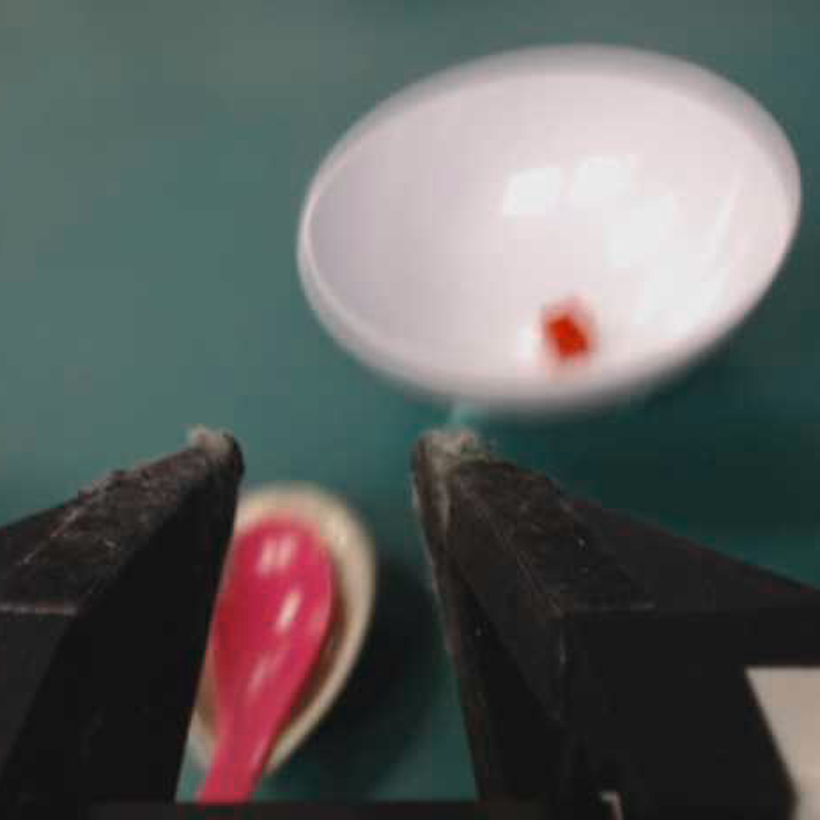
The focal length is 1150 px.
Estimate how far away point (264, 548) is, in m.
0.340
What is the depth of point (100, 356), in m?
0.446
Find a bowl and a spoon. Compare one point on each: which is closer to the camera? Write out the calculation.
Bowl: pixel (613, 186), depth ≈ 41.0 cm
Spoon: pixel (278, 590), depth ≈ 32.9 cm
Compare the depths: 32.9 < 41.0
Closer to the camera: spoon
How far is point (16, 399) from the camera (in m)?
0.442
